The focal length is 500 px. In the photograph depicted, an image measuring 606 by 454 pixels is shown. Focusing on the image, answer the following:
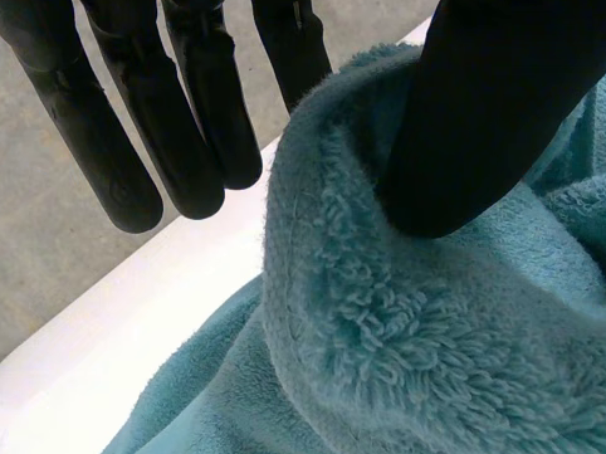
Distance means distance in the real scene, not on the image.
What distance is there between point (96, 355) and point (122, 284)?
112mm

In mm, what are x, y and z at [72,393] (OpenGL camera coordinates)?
(-198, -142, -408)

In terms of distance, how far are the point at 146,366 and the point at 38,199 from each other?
0.924ft

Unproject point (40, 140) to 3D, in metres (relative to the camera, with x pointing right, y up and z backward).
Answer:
(-0.290, 0.096, -0.528)

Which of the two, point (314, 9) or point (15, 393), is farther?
point (314, 9)

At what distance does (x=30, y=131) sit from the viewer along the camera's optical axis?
0.521 m

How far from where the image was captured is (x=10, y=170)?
523mm

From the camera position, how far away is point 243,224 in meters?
0.490

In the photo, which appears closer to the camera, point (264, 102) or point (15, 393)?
point (15, 393)

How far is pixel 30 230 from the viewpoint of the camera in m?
0.547

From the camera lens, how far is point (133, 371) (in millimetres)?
380

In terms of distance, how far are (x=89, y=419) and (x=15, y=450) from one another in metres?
0.084

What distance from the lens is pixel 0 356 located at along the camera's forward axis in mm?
566

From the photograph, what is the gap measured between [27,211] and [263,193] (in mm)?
272

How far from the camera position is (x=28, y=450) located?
0.372 metres

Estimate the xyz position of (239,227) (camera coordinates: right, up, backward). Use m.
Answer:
(-0.063, 0.000, -0.488)

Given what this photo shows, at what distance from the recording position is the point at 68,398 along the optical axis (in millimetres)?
404

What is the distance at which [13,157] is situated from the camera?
521 millimetres

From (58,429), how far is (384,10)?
599 millimetres

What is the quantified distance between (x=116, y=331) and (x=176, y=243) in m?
0.127
